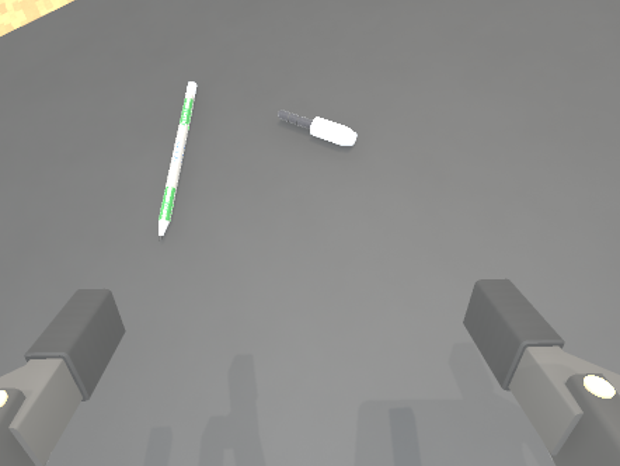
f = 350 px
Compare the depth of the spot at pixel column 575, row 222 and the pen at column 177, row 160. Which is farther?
the pen at column 177, row 160
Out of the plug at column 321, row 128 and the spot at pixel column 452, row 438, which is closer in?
the spot at pixel column 452, row 438
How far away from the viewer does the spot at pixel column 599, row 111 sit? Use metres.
0.230 metres
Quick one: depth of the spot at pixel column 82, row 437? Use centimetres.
17.4 centimetres
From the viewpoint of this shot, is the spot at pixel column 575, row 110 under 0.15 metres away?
no
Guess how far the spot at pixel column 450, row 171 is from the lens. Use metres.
0.222 metres
